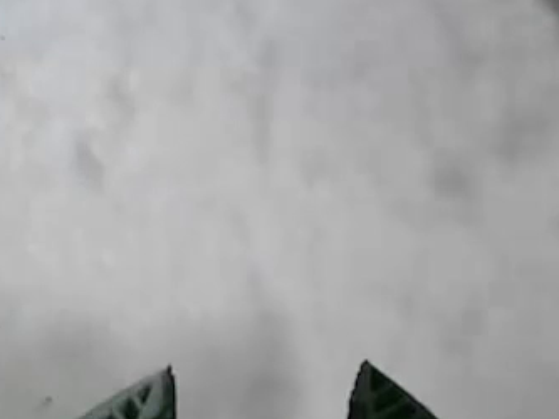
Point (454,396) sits 12.9 cm from the camera.
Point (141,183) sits 13.2 cm from the camera.
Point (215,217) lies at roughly 13.2 cm from the camera.
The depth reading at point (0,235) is 12.9 cm.
